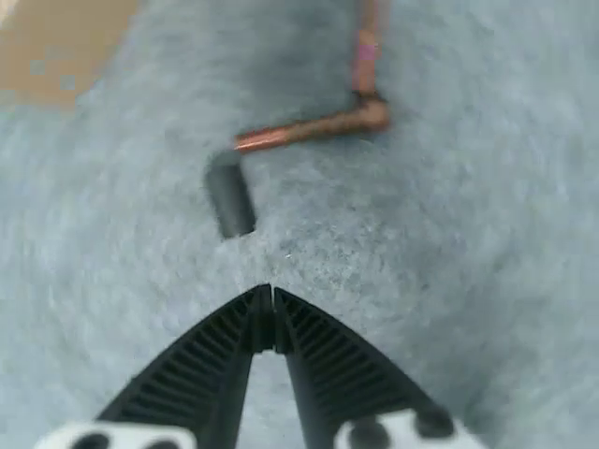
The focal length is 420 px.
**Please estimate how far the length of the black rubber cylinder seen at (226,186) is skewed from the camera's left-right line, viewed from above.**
75 deg

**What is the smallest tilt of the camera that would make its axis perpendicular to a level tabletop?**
11 deg

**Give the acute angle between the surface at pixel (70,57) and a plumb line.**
2 deg

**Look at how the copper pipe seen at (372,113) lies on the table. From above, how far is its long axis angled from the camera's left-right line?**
9 deg

